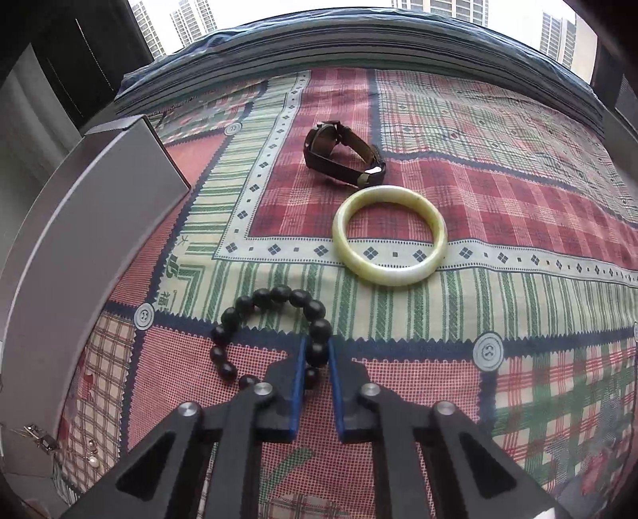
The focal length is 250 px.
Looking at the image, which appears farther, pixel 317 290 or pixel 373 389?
pixel 317 290

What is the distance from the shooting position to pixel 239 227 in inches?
7.21

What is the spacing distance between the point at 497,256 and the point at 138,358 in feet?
0.904

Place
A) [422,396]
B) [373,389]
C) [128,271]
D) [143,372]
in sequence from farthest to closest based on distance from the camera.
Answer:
[128,271]
[143,372]
[422,396]
[373,389]

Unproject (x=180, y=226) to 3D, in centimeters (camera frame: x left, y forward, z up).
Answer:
(12.2, 19.5, 4.5)

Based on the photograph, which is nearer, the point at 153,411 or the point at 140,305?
the point at 153,411

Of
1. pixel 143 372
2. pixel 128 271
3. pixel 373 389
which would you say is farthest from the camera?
pixel 128 271

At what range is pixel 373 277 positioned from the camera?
0.140 m

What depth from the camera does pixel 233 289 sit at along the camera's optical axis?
6.31 inches

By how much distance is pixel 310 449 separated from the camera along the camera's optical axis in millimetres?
109

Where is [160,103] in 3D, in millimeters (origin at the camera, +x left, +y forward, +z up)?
(350, 367, 391)

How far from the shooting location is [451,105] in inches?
8.72

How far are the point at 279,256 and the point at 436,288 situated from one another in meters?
0.105

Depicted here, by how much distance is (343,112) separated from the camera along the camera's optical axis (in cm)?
23.6

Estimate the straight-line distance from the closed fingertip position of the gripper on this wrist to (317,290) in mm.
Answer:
35

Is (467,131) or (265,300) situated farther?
(467,131)

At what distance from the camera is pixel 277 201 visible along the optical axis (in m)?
0.189

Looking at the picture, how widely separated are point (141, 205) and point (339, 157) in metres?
0.186

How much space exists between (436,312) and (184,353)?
0.164 m

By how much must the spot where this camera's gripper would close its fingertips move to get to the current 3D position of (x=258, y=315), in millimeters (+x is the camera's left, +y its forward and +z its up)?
(37, 21, 12)

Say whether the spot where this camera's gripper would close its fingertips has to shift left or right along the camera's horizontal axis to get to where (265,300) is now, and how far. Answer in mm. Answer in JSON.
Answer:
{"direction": "left", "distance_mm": 32}

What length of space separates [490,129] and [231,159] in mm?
306

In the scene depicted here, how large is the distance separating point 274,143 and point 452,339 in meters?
0.238

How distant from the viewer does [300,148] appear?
0.713 ft

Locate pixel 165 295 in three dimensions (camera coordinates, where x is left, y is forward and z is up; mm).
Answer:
(118, 167, -15)

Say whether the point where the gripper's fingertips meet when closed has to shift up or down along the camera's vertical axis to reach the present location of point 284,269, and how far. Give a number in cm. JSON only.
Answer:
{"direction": "up", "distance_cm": 4.1}

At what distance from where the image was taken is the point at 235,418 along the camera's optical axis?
0.189 feet
